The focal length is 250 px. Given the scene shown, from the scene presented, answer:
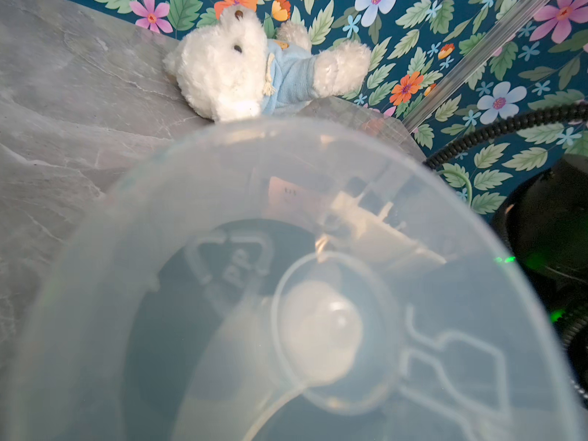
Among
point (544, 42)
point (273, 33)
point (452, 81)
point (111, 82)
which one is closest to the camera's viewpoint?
point (111, 82)

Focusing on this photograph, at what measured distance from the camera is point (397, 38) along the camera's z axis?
0.569 meters

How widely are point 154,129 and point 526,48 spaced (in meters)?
0.795

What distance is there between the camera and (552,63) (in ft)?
1.906

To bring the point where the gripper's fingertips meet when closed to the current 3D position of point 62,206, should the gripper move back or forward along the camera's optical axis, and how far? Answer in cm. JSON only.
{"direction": "forward", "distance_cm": 8.4}

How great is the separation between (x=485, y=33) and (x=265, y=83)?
639mm

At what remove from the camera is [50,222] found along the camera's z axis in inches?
6.67

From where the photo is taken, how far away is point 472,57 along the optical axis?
0.664m

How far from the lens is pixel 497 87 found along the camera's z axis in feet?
2.128

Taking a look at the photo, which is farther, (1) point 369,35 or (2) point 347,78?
(1) point 369,35

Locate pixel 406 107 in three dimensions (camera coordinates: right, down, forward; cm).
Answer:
(32.2, -30.8, 75.5)

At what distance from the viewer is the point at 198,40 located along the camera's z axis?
26.4cm

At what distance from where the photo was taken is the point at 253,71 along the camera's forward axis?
0.284m

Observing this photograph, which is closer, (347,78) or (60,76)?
(60,76)

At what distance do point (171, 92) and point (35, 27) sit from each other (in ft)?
0.496

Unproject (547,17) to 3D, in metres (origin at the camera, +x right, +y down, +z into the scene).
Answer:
(0.527, -0.398, 0.580)

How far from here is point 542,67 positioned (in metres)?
0.591

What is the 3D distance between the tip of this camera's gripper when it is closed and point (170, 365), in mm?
38

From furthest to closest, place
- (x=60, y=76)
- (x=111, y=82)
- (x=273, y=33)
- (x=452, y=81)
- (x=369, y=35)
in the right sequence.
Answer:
1. (x=452, y=81)
2. (x=369, y=35)
3. (x=273, y=33)
4. (x=111, y=82)
5. (x=60, y=76)

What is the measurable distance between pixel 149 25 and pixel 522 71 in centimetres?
77.7

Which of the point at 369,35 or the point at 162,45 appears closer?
the point at 162,45

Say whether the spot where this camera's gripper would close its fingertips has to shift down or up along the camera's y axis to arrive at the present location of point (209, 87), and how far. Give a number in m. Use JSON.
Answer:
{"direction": "up", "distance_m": 0.192}

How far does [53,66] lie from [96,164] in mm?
131

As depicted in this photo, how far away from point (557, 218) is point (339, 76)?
33.1cm

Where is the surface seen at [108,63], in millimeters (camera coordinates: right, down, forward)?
(-228, -182, 281)

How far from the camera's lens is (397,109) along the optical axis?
2.462 ft

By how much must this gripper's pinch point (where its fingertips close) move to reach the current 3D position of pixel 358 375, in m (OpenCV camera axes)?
(0.038, 0.012, 0.015)
